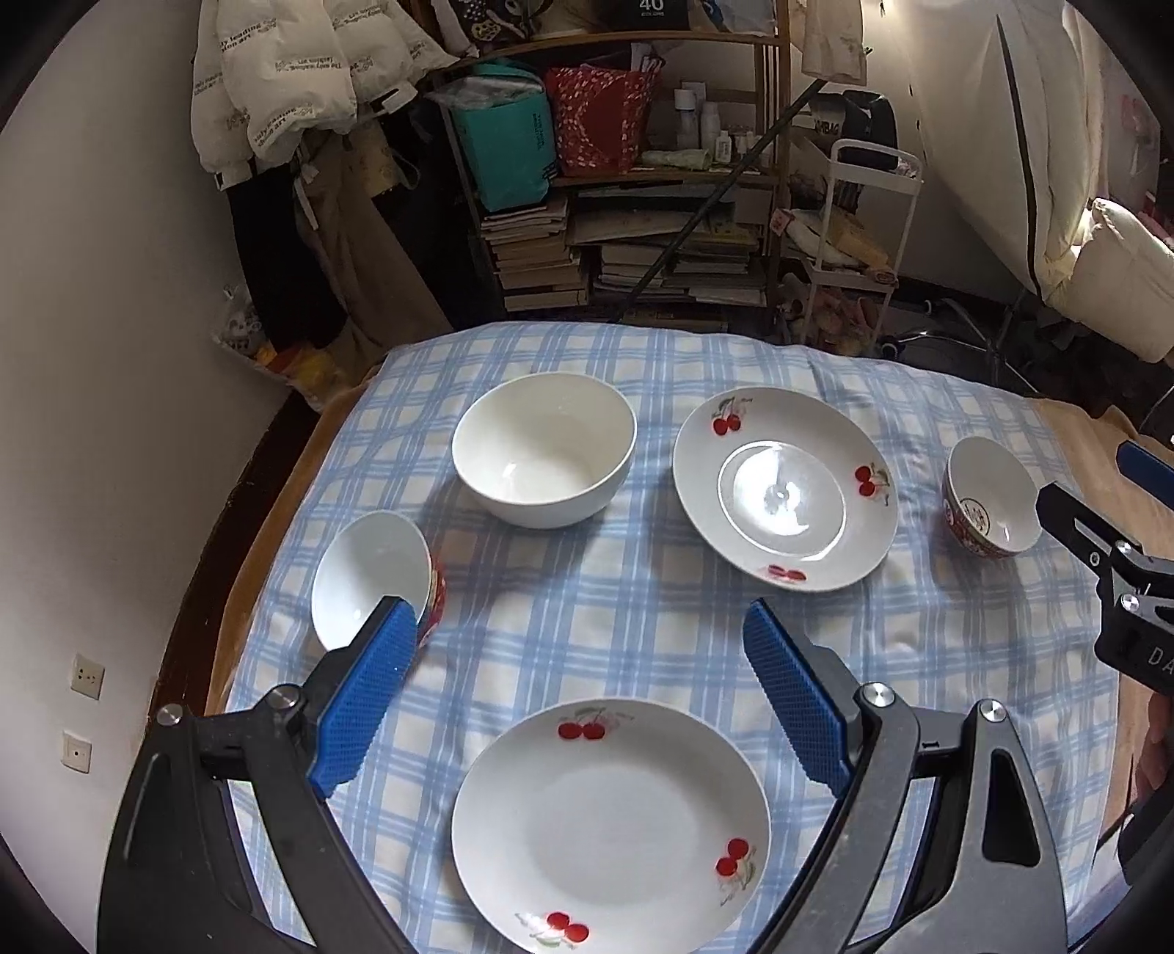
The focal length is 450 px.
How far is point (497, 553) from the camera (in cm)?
33.3
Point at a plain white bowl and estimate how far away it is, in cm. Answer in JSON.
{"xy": [544, 445], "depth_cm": 38.1}
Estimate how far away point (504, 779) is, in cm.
23.4
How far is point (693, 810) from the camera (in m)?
0.217
